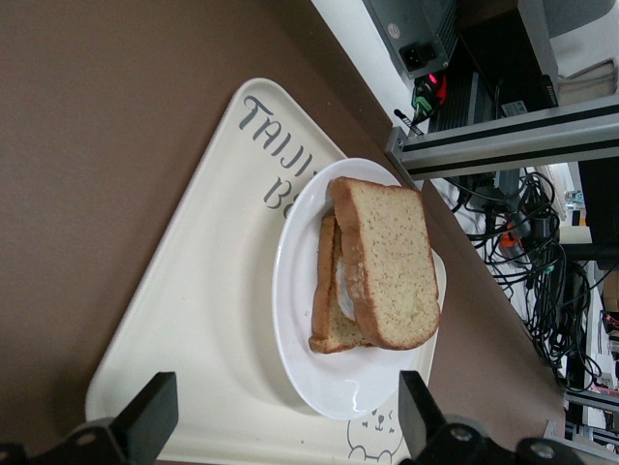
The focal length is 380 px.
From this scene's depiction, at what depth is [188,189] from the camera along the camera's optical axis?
0.241 meters

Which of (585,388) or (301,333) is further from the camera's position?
(585,388)

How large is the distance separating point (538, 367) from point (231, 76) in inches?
39.81

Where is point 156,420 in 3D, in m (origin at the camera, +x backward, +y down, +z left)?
(-0.130, 0.064, 0.055)

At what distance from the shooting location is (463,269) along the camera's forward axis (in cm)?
58.7

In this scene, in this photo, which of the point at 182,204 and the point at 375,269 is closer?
the point at 182,204

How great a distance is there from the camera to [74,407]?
0.195 m

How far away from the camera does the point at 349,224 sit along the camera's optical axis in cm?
30.2

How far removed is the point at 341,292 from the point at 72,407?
20.1 cm

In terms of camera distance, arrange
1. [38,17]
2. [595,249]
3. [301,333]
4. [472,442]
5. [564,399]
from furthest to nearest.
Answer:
[564,399] > [595,249] > [301,333] > [38,17] > [472,442]

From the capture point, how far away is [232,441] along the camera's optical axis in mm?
264

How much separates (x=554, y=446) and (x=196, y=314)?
0.671 feet

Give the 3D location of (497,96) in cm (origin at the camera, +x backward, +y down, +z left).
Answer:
(-52.4, -19.8, -26.1)

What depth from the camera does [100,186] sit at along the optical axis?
0.676 ft

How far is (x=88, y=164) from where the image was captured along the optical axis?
202 millimetres

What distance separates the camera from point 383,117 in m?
0.423

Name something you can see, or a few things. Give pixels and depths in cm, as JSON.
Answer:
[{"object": "round white plate", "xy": [320, 373], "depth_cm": 33.6}, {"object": "darker slice", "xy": [326, 291], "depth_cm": 32.2}, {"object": "cream tray", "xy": [192, 321], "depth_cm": 24.4}]

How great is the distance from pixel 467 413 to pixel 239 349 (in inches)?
18.87
